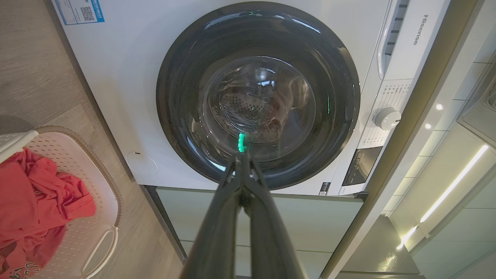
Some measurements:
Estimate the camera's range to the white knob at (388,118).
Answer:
Approximately 42.4 cm.
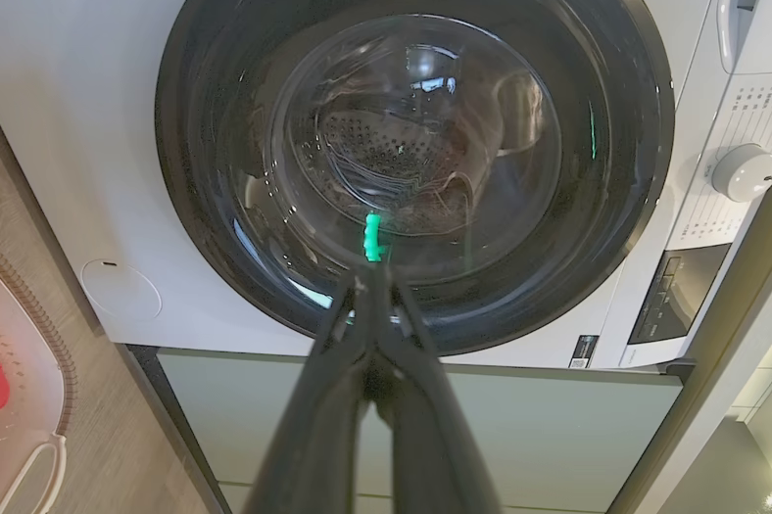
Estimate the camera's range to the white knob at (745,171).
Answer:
Approximately 41.9 cm.
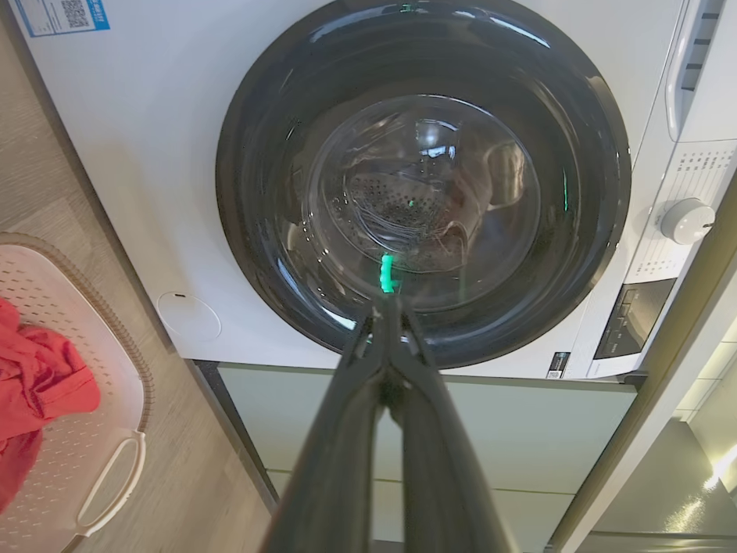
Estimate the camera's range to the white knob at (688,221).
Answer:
Approximately 41.7 cm.
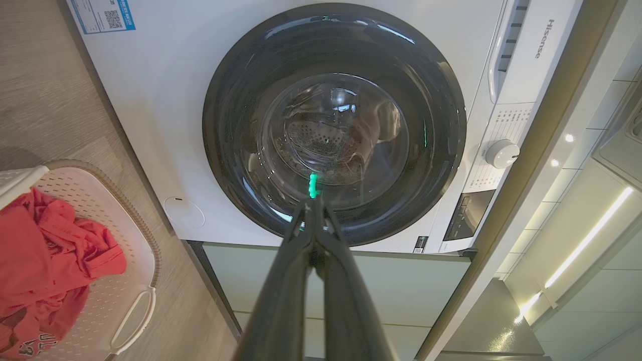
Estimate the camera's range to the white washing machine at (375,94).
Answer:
Approximately 42.1 cm.
